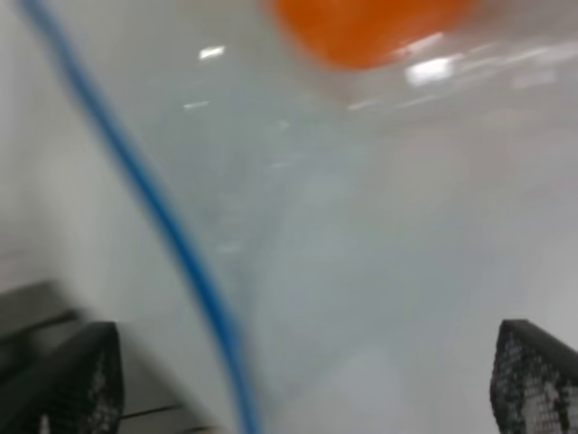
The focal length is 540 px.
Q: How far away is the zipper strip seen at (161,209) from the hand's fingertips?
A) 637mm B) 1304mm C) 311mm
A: C) 311mm
